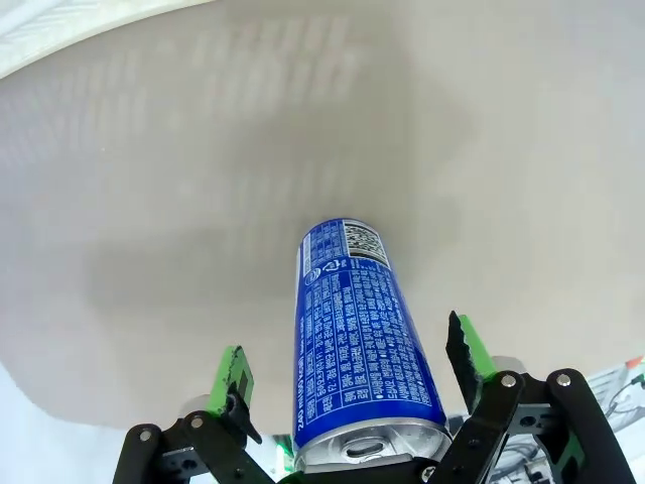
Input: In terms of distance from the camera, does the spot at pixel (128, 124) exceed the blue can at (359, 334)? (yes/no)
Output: yes
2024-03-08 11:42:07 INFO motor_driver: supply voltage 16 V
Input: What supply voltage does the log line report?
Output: The log line reports a supply voltage of 16 V.
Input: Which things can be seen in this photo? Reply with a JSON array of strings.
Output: ["blue drink can", "black and green gripper jaws", "beige surface", "white curved edge", "cables"]
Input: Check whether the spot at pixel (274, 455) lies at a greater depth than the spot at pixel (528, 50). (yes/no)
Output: yes
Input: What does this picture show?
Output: A blue drink can with white printed text sits between the black and green jaws of a gripper, in front of a plain beige surface.
